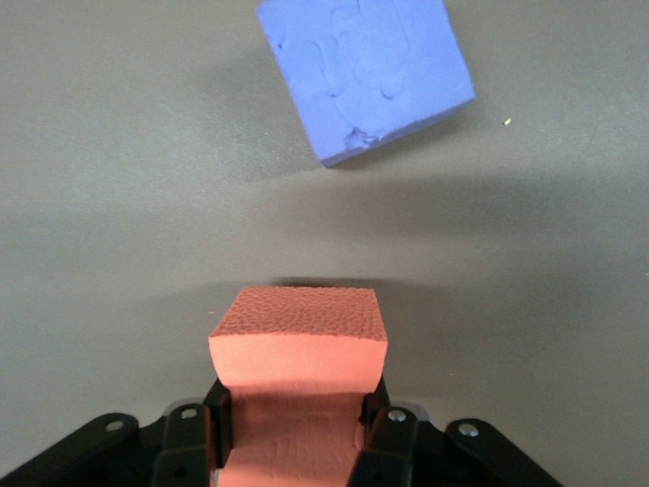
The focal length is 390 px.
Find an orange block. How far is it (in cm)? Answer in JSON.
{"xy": [298, 352], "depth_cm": 13.0}
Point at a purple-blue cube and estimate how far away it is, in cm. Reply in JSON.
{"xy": [375, 70], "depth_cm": 13.6}
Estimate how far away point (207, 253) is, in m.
0.210
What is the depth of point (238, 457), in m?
0.135
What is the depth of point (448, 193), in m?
0.201
